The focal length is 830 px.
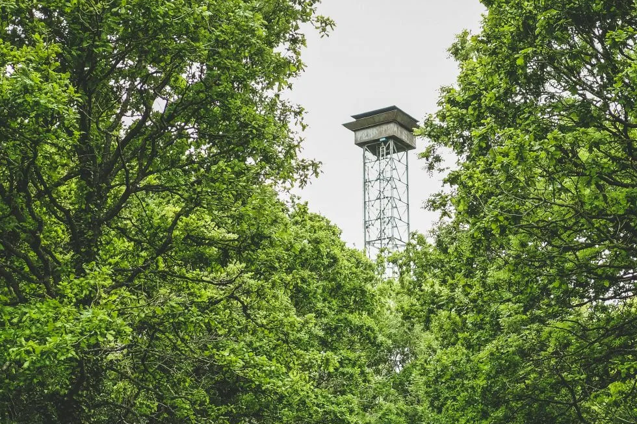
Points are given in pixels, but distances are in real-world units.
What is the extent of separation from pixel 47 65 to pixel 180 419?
7.01 m

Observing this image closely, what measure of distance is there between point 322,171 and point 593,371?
7.83 m

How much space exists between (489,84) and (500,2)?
119 cm

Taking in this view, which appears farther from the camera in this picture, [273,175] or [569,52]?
[273,175]

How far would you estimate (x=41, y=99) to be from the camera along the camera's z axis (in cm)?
1080

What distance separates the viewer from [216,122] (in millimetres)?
14168

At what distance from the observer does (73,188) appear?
16.1 m

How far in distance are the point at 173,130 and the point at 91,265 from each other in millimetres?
3326

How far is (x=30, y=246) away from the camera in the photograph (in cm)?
1454

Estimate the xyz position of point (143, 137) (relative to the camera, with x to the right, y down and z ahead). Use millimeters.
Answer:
(-2980, -1246, 14533)

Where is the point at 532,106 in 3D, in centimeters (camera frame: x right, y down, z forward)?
(300, -146, 1160)

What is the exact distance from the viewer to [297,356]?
1626 centimetres

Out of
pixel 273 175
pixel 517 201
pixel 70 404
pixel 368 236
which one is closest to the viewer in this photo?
pixel 517 201

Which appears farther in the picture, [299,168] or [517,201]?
[299,168]

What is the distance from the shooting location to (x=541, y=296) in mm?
11341

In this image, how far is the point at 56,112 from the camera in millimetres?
11521

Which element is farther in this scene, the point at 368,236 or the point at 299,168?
the point at 368,236

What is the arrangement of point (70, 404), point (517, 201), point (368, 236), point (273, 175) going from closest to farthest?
point (517, 201)
point (70, 404)
point (273, 175)
point (368, 236)

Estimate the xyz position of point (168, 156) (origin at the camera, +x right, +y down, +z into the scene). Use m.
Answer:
(-2.58, -0.94, 14.56)

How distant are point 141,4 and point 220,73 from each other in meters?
1.66

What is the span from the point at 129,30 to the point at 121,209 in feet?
10.9

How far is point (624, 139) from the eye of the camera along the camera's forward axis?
11260 mm

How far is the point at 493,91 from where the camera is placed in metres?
11.8
